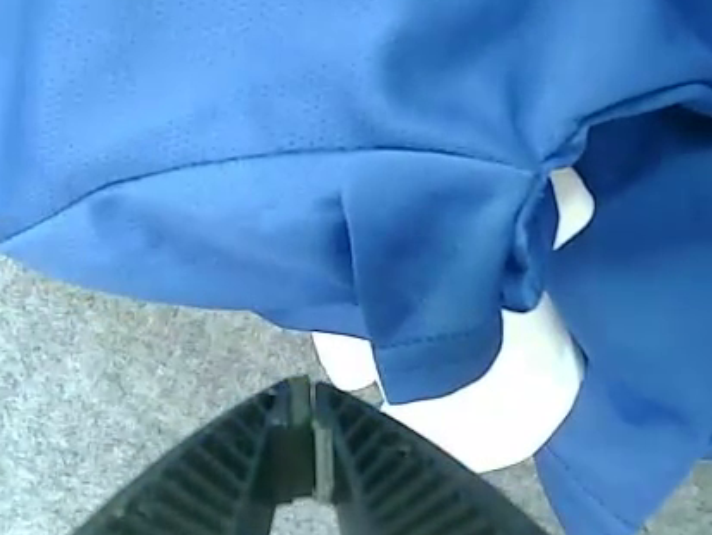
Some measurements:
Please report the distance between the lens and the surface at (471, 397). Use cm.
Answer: 18.7 centimeters.
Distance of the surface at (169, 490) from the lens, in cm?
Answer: It's roughly 10.0 centimeters from the lens.
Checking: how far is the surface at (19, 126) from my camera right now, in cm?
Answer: 14.2 centimeters or so.
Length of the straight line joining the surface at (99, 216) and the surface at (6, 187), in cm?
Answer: Roughly 2.0 centimeters in a straight line.
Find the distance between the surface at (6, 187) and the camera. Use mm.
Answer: It's about 149 millimeters away.
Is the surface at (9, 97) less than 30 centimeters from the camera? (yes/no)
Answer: Yes.
